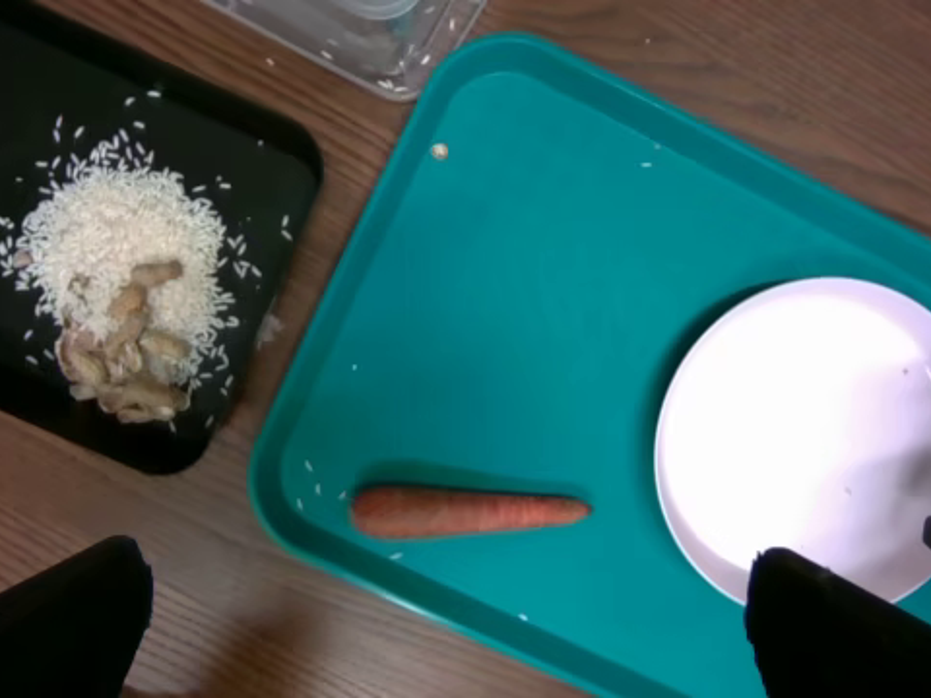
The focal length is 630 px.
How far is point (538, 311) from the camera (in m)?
0.346
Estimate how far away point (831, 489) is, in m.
0.356
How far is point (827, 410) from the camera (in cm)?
35.3
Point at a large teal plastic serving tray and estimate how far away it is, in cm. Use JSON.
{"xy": [553, 253], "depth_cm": 34.5}
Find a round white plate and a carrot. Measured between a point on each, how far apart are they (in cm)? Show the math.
Round white plate: pixel (825, 433), depth ≈ 35.4 cm
Carrot: pixel (398, 512), depth ≈ 32.8 cm
Offset in the image plane ≈ 24.2 cm
Depth offset = 35.4 − 32.8 = 2.6 cm
Straight-line distance = √(offset in the image plane² + depth offset²) = √(24.2² + 2.6²) = 24.3 cm
